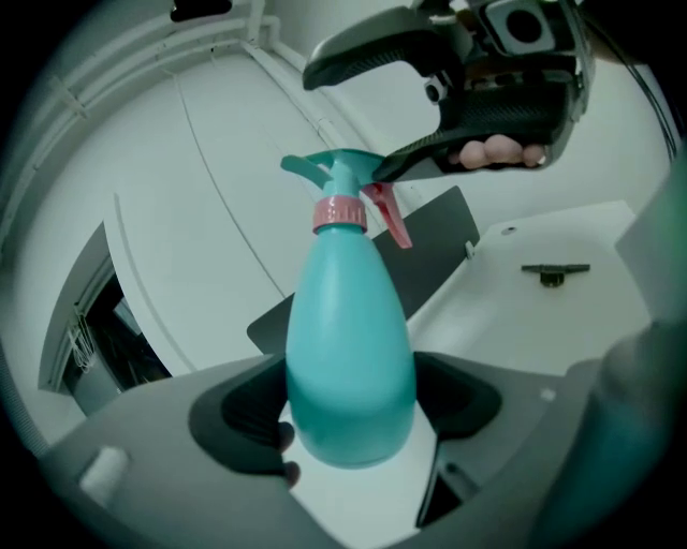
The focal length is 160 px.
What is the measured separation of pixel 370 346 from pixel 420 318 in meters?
0.387

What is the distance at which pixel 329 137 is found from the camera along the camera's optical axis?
0.550 metres

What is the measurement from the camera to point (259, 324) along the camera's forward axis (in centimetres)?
30.3

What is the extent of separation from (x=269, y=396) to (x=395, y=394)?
6.7 centimetres

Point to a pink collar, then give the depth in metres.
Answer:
[339, 214], 0.096 metres

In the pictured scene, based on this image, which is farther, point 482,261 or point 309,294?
point 482,261

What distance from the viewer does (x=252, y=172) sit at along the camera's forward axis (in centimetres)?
51.3

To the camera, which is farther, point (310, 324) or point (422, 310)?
point (422, 310)

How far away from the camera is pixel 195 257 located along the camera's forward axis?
0.440 meters

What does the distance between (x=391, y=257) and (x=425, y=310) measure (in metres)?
0.178

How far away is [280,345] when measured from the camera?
31.5cm

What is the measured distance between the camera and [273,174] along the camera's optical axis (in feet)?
1.775

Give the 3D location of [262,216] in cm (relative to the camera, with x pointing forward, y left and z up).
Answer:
(53.0, 30.5, 20.8)

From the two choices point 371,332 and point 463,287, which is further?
point 463,287

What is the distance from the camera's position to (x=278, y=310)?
317 millimetres

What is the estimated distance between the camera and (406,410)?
7.2 cm

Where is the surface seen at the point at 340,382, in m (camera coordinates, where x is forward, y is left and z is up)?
(0.068, 0.003, -0.051)

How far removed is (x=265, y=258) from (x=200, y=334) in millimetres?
363

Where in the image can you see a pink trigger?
[389, 219]
